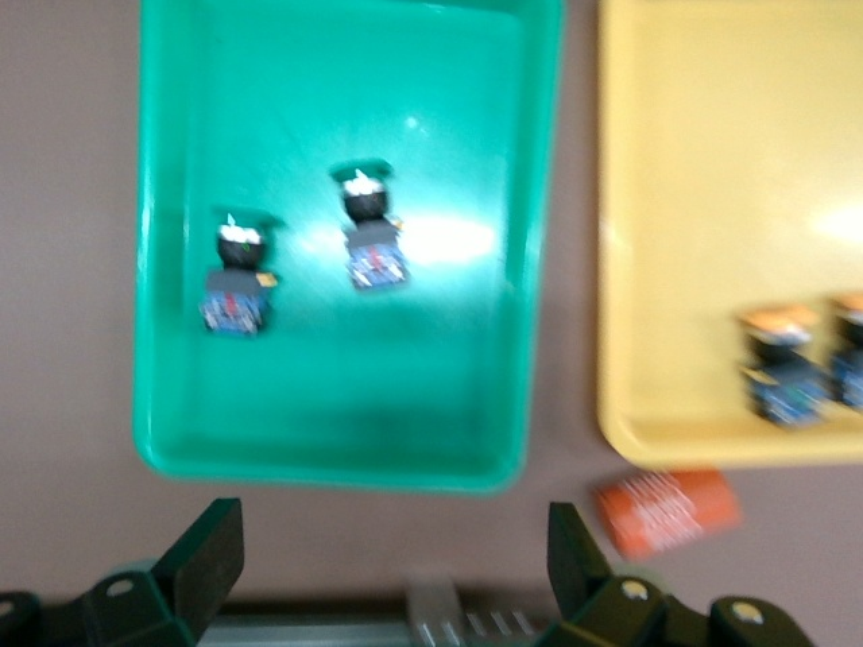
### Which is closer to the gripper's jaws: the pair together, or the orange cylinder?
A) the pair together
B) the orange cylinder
B

